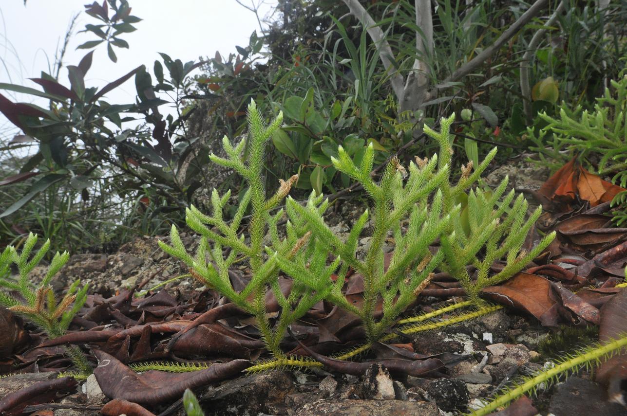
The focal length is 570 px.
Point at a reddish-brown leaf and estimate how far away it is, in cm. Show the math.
Pixel: (156, 380)
Edge pixels: (98, 381), (250, 364)
Size in the image = sqrt((250 - 98)^2 + (381 - 364)^2) = 153 px
Physical size ≈ 8.6 cm
Distance from the camera = focal length * physical size / size in the image = 570 * 8.6 / 153 = 32.0 cm
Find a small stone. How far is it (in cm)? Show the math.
Pixel: (449, 393)
Edge pixels: (427, 388), (469, 399)
Size in the image = sqrt((469 - 427)^2 + (399 - 388)^2) = 43 px
Physical size ≈ 2.3 cm
Distance from the camera = focal length * physical size / size in the image = 570 * 2.3 / 43 = 30.5 cm
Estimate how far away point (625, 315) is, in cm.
31.2
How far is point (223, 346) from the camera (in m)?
0.354
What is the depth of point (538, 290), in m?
0.377
